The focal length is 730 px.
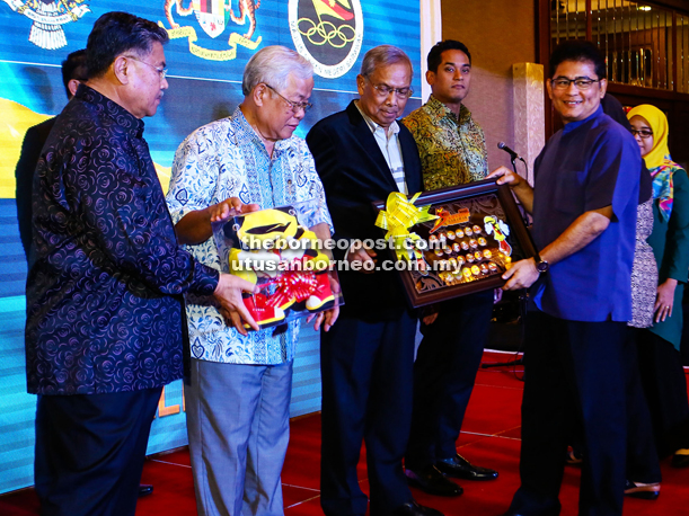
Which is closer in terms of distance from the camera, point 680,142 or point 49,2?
point 49,2

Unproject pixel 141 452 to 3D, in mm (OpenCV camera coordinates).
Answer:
(-498, 478, 1793)

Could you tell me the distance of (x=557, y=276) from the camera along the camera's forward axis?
7.71ft

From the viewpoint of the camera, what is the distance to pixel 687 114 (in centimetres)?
1029

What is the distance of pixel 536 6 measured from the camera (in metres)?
7.79

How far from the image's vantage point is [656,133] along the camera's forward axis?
3.24 m

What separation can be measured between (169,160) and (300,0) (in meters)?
1.23

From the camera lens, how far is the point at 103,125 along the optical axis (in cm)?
164

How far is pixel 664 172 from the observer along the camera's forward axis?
317 cm

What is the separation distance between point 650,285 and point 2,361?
263 cm

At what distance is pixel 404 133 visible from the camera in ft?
9.10

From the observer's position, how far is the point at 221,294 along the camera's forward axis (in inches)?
71.6

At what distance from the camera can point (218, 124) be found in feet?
6.74

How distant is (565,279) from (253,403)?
1.06 meters

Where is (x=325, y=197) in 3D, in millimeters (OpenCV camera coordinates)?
(-67, -209, 2532)

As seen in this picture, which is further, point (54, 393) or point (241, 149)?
point (241, 149)

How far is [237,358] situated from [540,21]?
6.86 m

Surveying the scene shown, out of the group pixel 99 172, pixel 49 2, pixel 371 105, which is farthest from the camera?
pixel 49 2

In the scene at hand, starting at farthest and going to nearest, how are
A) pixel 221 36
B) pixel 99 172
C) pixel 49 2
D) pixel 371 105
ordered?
pixel 221 36 → pixel 49 2 → pixel 371 105 → pixel 99 172

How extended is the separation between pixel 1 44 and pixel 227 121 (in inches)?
58.1

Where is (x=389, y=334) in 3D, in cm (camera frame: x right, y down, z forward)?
(16, 27, 261)

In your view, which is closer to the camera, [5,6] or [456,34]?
[5,6]

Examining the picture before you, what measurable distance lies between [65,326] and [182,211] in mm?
459
